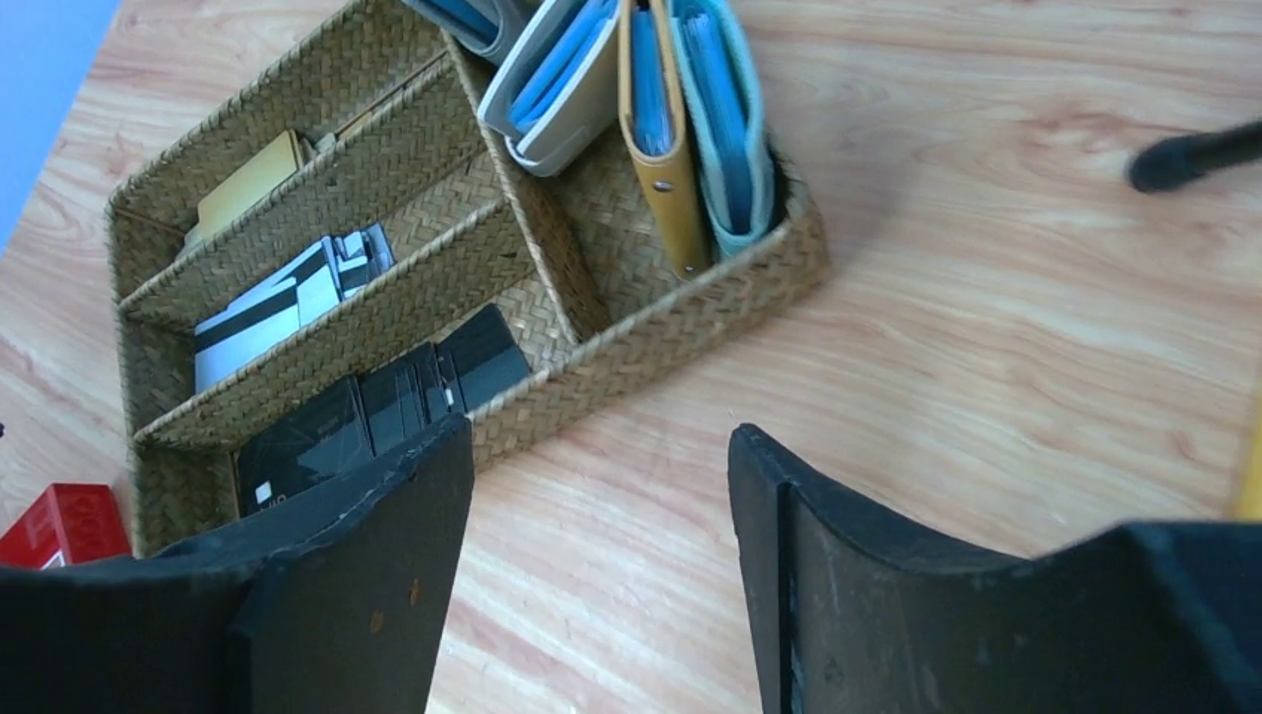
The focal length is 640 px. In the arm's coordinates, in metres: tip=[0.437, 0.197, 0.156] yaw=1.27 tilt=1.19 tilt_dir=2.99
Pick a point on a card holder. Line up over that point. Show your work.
Card holder: pixel (549, 103)
Spot straight below the gripper: (728, 479)
Gap right in the picture ≈ -0.039 m
Gap up in the picture ≈ 0.131 m
Picture right, in the arm's axes = (cos(yaw), sin(yaw)) = (cos(1.27), sin(1.27)) = (0.296, 0.955)
Picture up, in the arm's axes = (-sin(yaw), cos(yaw)) = (-0.955, 0.296)
Move = gap right × picture right + gap up × picture up = -0.039 × (0.296, 0.955) + 0.131 × (-0.955, 0.296) = (-0.137, 0.002) m
Goal = tip + move = (0.437, 0.197) + (-0.137, 0.002) = (0.300, 0.199) m
Distance to move = √((-0.137)² + 0.002²) = 0.137 m
Lined up to begin with (within 0.02 m)? 0.137 ≥ 0.02, so no
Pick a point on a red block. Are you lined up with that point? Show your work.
Red block: pixel (67, 531)
Spot straight below the gripper: (728, 479)
Gap right in the picture ≈ -0.394 m
Gap up in the picture ≈ -0.019 m
Picture right, in the arm's axes = (cos(yaw), sin(yaw)) = (cos(1.27), sin(1.27)) = (0.296, 0.955)
Picture up, in the arm's axes = (-sin(yaw), cos(yaw)) = (-0.955, 0.296)
Move = gap right × picture right + gap up × picture up = -0.394 × (0.296, 0.955) + (-0.019) × (-0.955, 0.296) = (-0.098, -0.382) m
Goal = tip + move = (0.437, 0.197) + (-0.098, -0.382) = (0.339, -0.185) m
Distance to move = √((-0.098)² + (-0.382)²) = 0.394 m
Lined up (within 0.02 m)? 0.394 ≥ 0.02, so no
